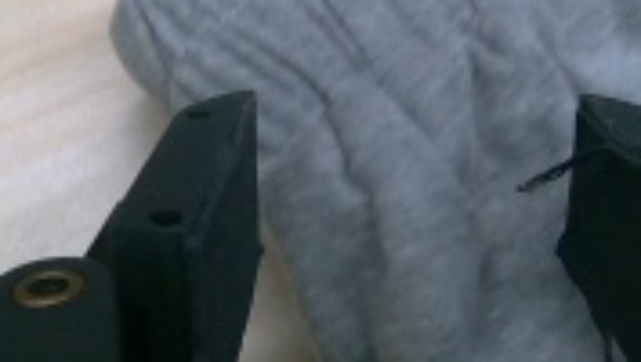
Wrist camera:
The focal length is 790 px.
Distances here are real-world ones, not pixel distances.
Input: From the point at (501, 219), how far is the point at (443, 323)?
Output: Around 1.8 centimeters
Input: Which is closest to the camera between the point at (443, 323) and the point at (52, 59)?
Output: The point at (443, 323)
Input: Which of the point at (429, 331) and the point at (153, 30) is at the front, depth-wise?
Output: The point at (429, 331)
